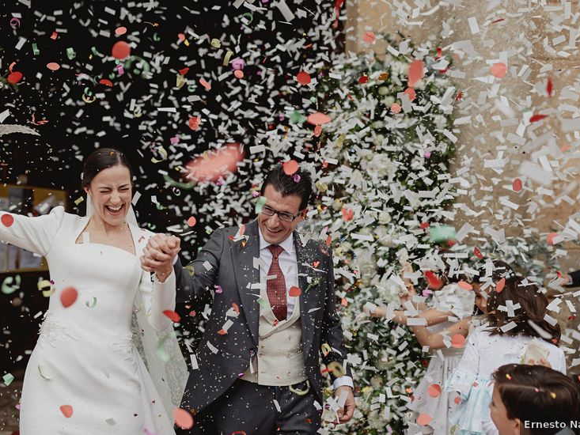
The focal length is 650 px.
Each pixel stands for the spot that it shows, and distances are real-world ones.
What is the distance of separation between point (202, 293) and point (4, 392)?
15.0ft

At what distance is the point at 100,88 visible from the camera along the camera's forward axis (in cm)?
723

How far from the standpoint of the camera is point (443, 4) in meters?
5.32

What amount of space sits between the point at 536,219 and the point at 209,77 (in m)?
3.50

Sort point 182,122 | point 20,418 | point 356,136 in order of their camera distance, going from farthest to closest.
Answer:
point 182,122 → point 356,136 → point 20,418

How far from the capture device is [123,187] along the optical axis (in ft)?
9.27

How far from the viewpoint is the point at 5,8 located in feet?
16.9

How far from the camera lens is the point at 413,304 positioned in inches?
158

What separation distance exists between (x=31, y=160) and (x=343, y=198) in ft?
13.7

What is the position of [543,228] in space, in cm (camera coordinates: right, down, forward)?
(201, 8, 528)

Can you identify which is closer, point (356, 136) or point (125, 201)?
point (125, 201)

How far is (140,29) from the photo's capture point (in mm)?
7067

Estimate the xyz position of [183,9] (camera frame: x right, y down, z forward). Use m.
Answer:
(-1.11, -2.16, 6.73)

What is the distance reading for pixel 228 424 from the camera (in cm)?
292

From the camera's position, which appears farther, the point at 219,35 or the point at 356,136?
the point at 219,35

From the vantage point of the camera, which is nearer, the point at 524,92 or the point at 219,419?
the point at 219,419

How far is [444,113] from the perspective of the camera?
486 centimetres

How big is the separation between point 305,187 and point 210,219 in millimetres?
2889

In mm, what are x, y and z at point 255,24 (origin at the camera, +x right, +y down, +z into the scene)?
(-324, -1832, 6195)

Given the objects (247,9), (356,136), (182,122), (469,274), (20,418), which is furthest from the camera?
(182,122)

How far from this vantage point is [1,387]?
6.62 meters

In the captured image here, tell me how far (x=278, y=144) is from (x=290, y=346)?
2.14 meters

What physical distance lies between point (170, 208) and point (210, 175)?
1.54 meters
